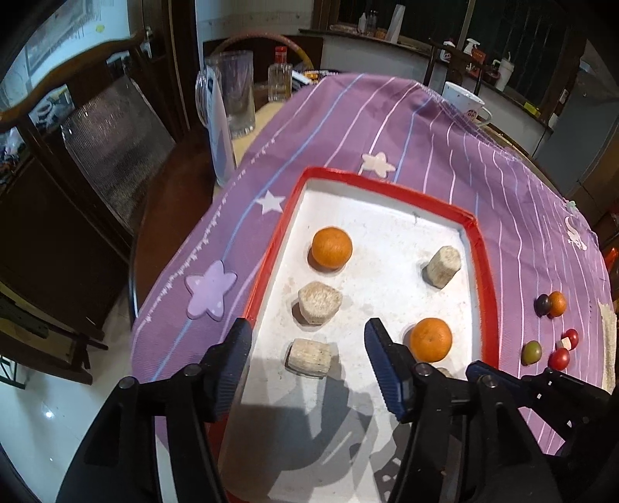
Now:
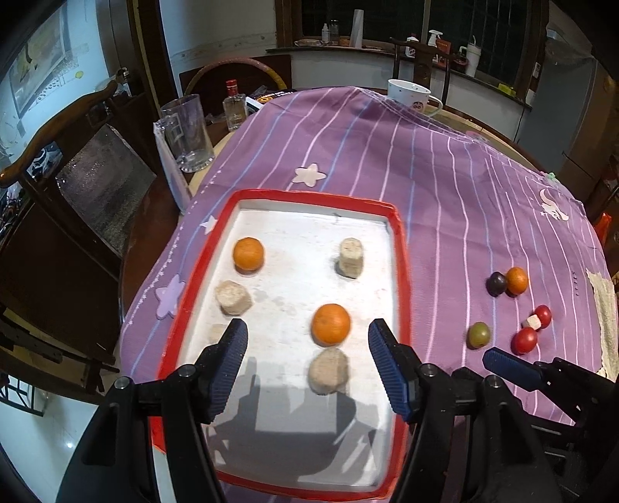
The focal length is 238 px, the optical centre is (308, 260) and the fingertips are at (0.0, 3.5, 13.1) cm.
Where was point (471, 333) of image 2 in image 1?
[526, 350]
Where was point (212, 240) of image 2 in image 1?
[283, 224]
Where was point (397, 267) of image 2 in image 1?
[477, 281]
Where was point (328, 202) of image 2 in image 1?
[412, 200]
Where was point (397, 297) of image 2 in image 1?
[478, 312]
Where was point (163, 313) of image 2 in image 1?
[197, 311]
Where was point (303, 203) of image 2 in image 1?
[384, 195]
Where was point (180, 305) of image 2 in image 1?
[235, 306]
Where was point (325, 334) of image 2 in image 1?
[430, 353]
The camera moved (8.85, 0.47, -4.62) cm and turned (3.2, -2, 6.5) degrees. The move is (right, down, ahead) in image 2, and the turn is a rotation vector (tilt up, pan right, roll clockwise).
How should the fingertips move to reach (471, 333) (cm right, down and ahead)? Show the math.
In image 1: (526, 350)
Lens distortion: too large to triangulate
Estimated depth: about 19.3 cm
Right of the camera: about 16.6 cm
Down from the camera: about 7.4 cm
From the fingertips = (right, down, depth) - fingertips = (16.6, 7.4, 19.3) - (0.0, 3.5, 13.1) = (16.6, 3.9, 6.2) cm
Between the fingers? no
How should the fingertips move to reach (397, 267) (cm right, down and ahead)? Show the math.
In image 1: (477, 281)
Lens distortion: too large to triangulate
Estimated depth: about 23.6 cm
Right of the camera: about 9.3 cm
Down from the camera: about 0.7 cm
From the fingertips = (right, down, depth) - fingertips = (9.3, 0.7, 23.6) - (0.0, 3.5, 13.1) = (9.3, -2.8, 10.5) cm
Between the fingers? no
